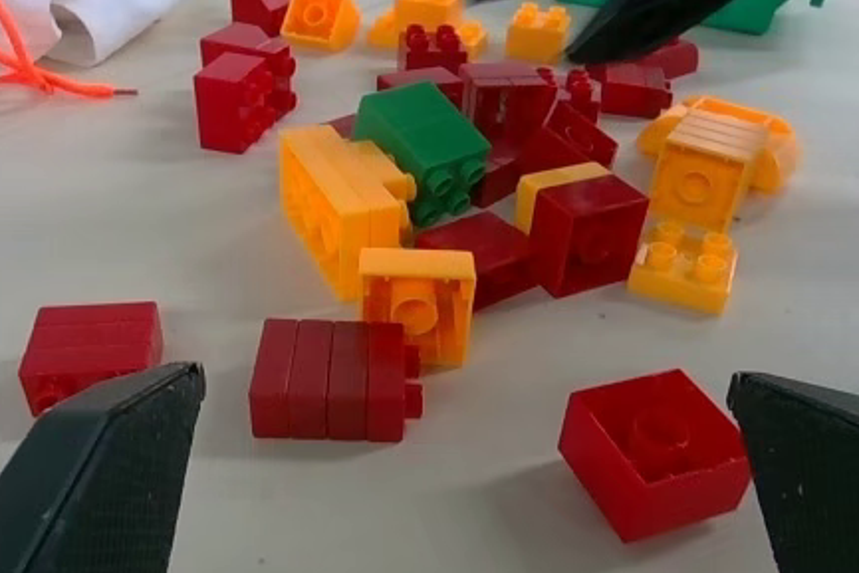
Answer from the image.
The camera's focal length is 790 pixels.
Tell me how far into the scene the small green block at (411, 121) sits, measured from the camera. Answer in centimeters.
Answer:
~27.4 cm
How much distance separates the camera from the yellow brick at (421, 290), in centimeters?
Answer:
~20.9 cm
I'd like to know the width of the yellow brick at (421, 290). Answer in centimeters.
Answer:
~3.0 cm
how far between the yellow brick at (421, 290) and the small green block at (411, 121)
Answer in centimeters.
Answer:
~9.1 cm
